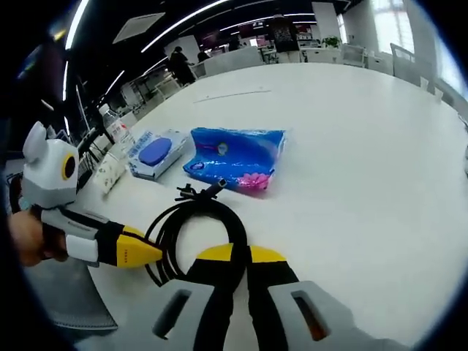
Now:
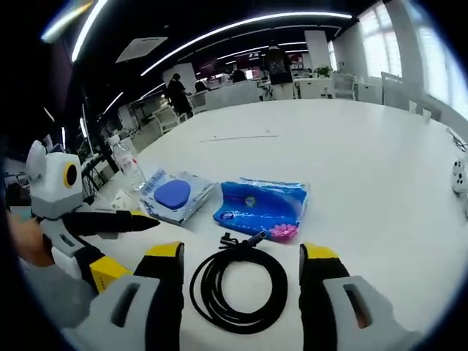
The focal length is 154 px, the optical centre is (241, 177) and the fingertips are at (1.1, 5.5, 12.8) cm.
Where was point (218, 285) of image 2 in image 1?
[173, 244]
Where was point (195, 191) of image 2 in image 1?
[174, 146]
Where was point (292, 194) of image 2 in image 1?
[267, 136]
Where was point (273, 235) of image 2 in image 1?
[241, 184]
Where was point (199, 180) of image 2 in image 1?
[180, 135]
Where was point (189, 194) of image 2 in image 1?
[168, 149]
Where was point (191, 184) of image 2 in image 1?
[173, 140]
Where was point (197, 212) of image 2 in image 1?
[172, 166]
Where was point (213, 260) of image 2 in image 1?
[171, 214]
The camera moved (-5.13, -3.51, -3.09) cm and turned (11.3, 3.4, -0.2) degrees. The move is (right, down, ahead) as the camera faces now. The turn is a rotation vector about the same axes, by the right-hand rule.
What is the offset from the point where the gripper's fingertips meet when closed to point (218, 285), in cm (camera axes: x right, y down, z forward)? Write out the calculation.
In image 1: (173, 244)
Lens distortion: too large to triangulate
Depth by eye ≈ 14.4 cm
Right of the camera ≈ -2.6 cm
Down from the camera ≈ 12.4 cm
Offset = (right, down, depth) - fingertips = (-2.6, 12.4, 14.4) - (1.1, 5.5, 12.8) = (-3.7, 6.9, 1.6) cm
Between the fingers? no
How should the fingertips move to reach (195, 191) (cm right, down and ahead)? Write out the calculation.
In image 1: (174, 146)
Lens distortion: too large to triangulate
Depth by eye ≈ 29.6 cm
Right of the camera ≈ -9.1 cm
Down from the camera ≈ 2.8 cm
Offset = (right, down, depth) - fingertips = (-9.1, 2.8, 29.6) - (1.1, 5.5, 12.8) = (-10.2, -2.7, 16.8) cm
Between the fingers? no
